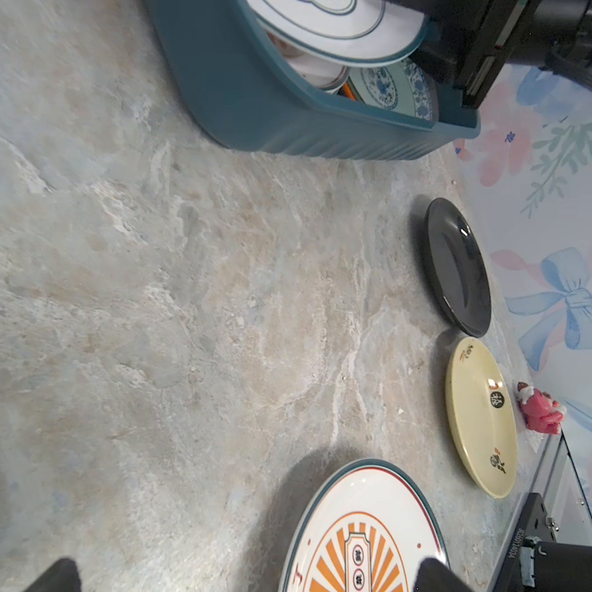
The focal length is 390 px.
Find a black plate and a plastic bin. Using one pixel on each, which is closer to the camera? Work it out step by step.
Black plate: at (452, 260), depth ≈ 43.6 cm
Plastic bin: at (251, 101), depth ≈ 20.0 cm
Compare the depths: 20.0 < 43.6
Closer to the camera: plastic bin
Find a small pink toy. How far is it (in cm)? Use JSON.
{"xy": [540, 410], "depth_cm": 49.3}
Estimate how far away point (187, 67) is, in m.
0.209
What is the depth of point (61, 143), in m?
0.178
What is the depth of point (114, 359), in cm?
17.4
